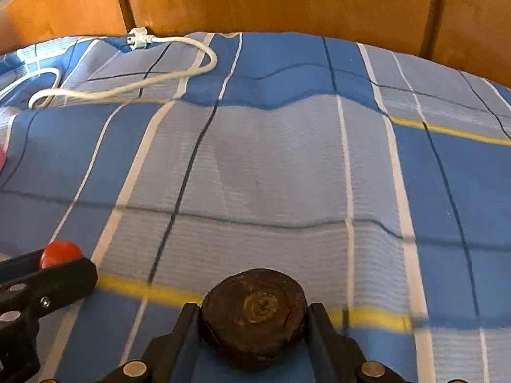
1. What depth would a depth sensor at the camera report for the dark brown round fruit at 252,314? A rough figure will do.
0.11 meters.
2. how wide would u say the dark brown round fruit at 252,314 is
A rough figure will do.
0.04 meters.
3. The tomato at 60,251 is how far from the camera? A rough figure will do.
0.13 meters.
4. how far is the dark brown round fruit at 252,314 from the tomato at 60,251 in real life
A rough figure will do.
0.10 meters.
